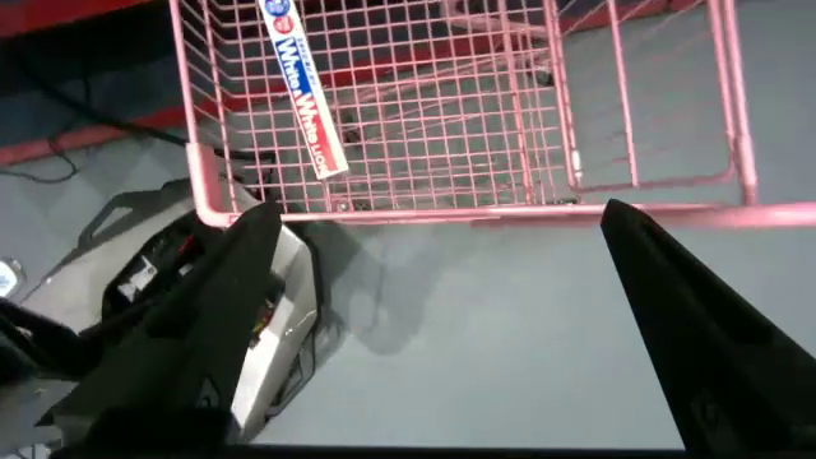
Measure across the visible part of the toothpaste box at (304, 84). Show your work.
Actual span: about 3.5 cm
Endpoints: (289, 90), (319, 80)
Apparent span = sqrt((319 - 289)^2 + (90 - 80)^2) = 32 px
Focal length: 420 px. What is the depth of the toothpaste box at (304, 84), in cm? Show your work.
Distance from the camera = focal length * actual span / apparent span = 420 * 3.5 / 32 = 45.9 cm
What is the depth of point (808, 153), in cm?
105.5
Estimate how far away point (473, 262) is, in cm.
104.7
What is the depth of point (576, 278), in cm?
105.0
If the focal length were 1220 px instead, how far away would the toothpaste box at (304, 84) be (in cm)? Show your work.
Distance from the camera = focal length * actual span / apparent span = 1220 * 3.5 / 32 = 133.4 cm
